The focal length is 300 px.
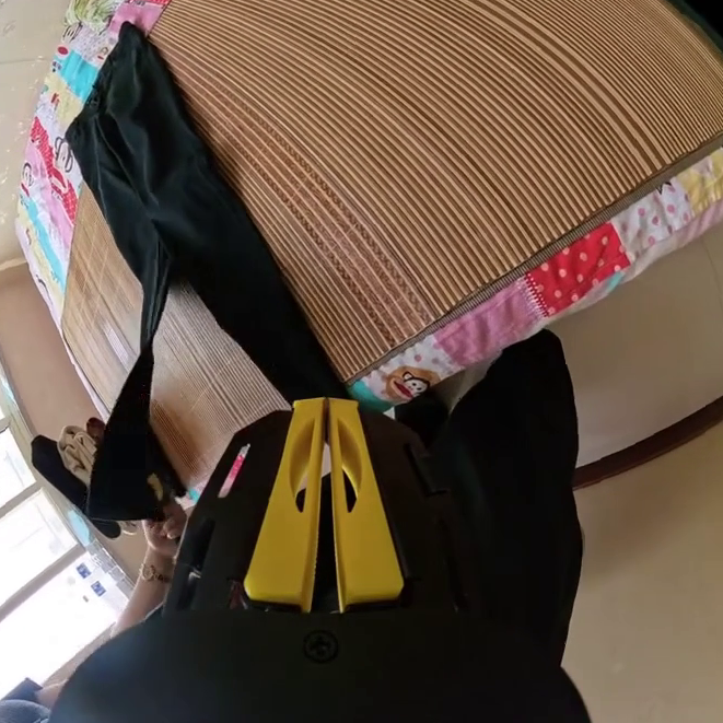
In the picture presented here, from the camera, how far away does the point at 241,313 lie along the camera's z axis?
1.086 feet

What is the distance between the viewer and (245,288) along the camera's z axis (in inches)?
12.71

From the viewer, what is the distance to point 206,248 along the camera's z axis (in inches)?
12.66

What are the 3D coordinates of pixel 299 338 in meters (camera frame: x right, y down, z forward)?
(-0.066, -0.026, 0.324)

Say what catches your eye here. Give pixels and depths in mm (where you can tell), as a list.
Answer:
- patchwork sheet [583,275]
- black long pants [156,190]: 318 mm

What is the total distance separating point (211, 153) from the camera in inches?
11.58

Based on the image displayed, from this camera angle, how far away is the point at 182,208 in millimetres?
313

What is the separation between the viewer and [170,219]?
32.1cm

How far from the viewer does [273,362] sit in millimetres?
337

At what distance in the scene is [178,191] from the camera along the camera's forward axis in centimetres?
31.0

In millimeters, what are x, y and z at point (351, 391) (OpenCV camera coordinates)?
(-11, 32, 335)
